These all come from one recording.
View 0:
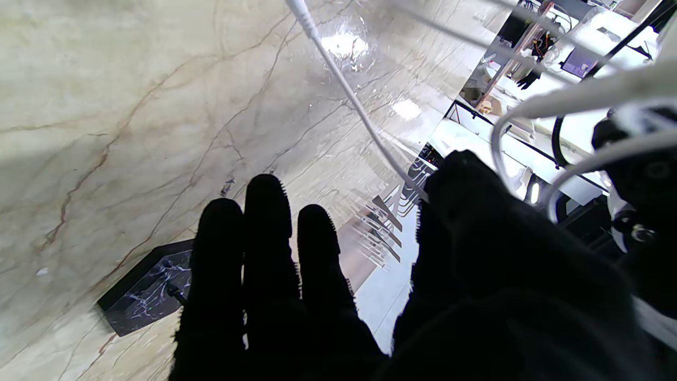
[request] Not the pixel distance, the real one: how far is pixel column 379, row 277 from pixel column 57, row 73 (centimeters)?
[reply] Around 75.1 cm, point to point.
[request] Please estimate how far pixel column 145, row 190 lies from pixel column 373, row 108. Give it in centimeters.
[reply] Looks like 29.3 cm.
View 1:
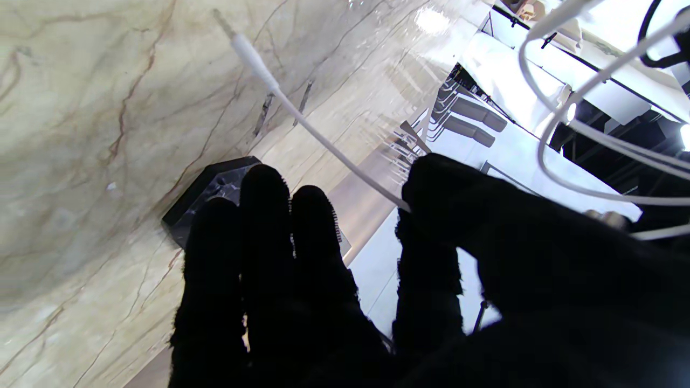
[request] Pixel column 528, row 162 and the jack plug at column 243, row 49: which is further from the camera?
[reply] Pixel column 528, row 162, I'd say.
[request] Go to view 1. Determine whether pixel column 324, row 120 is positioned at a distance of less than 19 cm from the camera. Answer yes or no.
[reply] no
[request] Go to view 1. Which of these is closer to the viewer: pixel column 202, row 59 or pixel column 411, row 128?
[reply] Should be pixel column 202, row 59.
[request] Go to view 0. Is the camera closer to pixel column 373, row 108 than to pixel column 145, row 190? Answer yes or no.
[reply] no
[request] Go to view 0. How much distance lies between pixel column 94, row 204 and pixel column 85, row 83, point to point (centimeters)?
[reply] Approximately 6.8 cm.
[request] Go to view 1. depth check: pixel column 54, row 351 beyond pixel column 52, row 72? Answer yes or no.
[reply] yes
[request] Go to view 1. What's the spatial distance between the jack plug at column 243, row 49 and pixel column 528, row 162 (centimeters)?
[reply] approx 126.1 cm
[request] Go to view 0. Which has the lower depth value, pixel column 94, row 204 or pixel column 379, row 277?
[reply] It's pixel column 94, row 204.
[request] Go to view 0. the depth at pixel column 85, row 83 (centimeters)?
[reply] I'd say 11.5 cm.
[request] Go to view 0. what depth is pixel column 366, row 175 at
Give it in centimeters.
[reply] It's roughly 60.6 cm from the lens.
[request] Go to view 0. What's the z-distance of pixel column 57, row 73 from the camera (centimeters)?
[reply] Somewhere near 10.6 cm.
